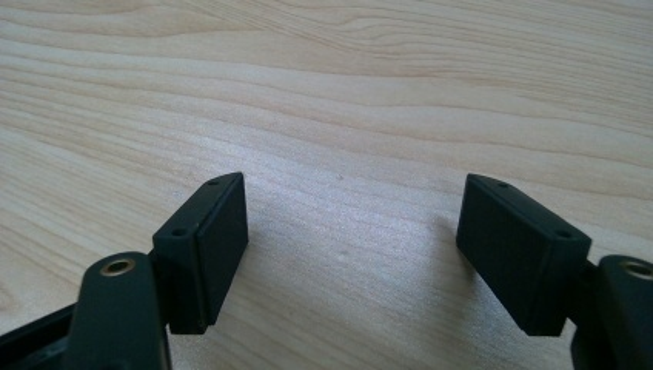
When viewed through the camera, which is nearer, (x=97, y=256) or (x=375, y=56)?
(x=97, y=256)

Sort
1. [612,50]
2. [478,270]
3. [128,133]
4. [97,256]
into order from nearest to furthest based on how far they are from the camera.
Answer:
[478,270] < [97,256] < [128,133] < [612,50]

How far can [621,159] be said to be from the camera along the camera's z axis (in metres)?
0.120

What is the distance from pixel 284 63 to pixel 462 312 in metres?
0.114

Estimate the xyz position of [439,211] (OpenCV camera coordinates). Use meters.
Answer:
(0.038, 0.009, 0.111)

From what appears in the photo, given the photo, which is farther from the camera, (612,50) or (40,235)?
(612,50)

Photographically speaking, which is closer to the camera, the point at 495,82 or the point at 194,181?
the point at 194,181

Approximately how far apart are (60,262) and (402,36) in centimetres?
15.5

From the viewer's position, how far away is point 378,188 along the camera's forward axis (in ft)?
0.375

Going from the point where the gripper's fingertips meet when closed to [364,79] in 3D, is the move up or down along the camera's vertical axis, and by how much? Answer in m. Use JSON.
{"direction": "up", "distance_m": 0.050}

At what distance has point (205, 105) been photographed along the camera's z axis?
130 millimetres

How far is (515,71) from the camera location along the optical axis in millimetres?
140

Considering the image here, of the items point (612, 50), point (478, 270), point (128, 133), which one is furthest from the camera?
point (612, 50)

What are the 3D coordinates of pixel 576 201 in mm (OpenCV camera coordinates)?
(85, 6, 113)

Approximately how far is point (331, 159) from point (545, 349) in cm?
8.3

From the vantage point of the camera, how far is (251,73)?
13.9 cm

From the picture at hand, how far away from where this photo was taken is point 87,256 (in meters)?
0.103

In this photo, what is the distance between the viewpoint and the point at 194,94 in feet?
0.436

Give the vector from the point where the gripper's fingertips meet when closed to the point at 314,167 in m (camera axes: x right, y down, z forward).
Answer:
(-0.013, -0.013, 0.006)

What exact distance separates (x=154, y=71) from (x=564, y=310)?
156 millimetres

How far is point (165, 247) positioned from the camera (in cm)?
6.2

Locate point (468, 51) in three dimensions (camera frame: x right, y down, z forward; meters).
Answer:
(0.063, -0.058, 0.146)

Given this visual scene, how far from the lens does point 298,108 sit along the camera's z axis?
130mm

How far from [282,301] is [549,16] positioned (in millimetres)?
175

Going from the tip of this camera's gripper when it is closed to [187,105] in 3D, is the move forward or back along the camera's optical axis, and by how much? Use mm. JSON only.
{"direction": "forward", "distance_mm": 18}

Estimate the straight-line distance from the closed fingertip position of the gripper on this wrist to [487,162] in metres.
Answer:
0.051

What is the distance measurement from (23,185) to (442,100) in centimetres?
15.5
